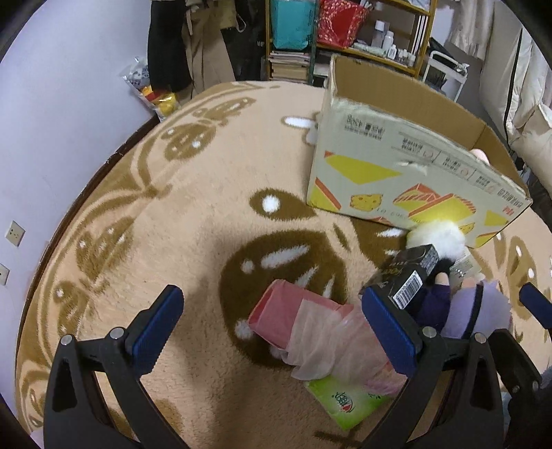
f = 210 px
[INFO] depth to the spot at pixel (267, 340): 13.4 cm
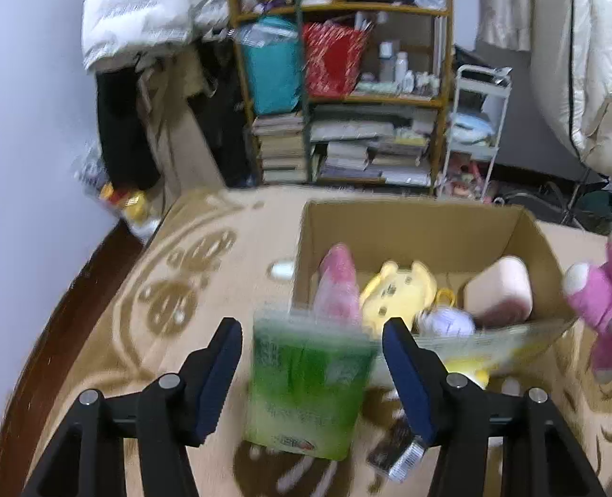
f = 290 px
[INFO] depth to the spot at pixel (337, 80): 84.0 cm
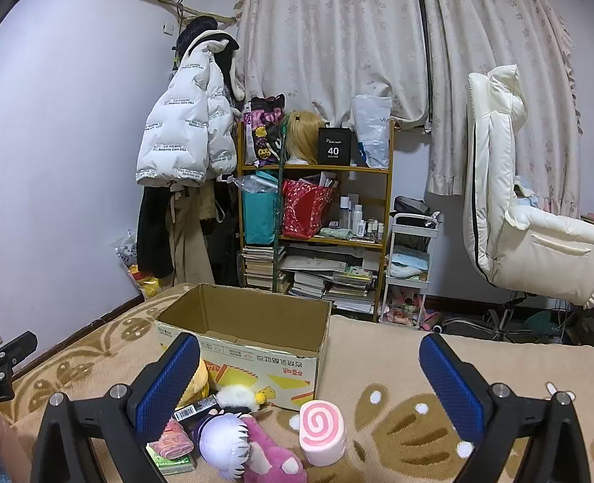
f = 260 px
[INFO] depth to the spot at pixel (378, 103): 98.9 cm
